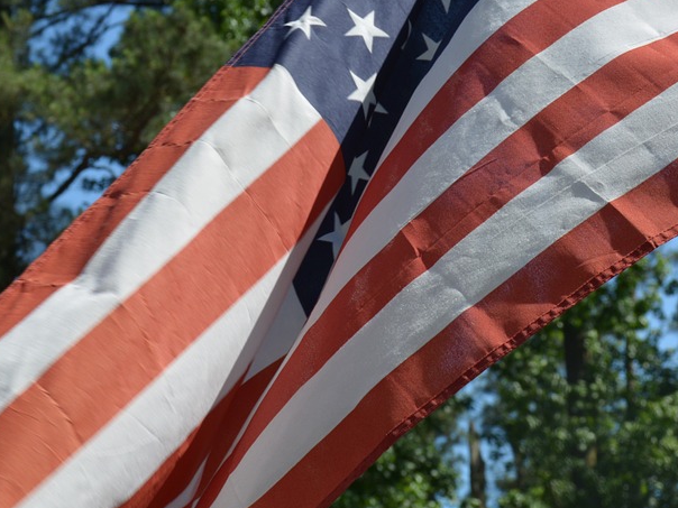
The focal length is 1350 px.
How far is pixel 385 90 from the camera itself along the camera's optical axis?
363cm

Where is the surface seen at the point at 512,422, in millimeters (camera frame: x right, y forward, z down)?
(2646, 20912, 2564)

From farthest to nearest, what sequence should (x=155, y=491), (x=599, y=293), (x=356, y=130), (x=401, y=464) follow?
(x=599, y=293)
(x=401, y=464)
(x=356, y=130)
(x=155, y=491)

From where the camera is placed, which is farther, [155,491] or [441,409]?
[441,409]

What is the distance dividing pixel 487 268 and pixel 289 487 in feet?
2.14

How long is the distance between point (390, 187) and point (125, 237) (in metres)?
0.69

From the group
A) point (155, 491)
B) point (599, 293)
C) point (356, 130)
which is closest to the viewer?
point (155, 491)

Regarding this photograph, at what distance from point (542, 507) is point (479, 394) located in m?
10.5

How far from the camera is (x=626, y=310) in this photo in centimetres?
2177

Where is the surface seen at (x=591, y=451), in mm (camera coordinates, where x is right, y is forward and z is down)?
(4363, 23783, 3413)

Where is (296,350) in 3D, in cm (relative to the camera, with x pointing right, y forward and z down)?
(-10, 313, 22)

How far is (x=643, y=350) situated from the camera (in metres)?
23.7

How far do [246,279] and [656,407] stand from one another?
2008 cm

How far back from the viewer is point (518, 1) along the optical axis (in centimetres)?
345

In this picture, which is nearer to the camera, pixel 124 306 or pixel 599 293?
pixel 124 306

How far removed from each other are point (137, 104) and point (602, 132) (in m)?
11.0

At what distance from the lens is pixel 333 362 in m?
3.07

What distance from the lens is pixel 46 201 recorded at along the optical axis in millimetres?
14349

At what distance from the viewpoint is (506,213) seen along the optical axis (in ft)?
10.2

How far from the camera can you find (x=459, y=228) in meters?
3.12

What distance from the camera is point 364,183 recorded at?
3.53 metres

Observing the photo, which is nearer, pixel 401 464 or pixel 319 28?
pixel 319 28

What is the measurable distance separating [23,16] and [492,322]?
12099 millimetres
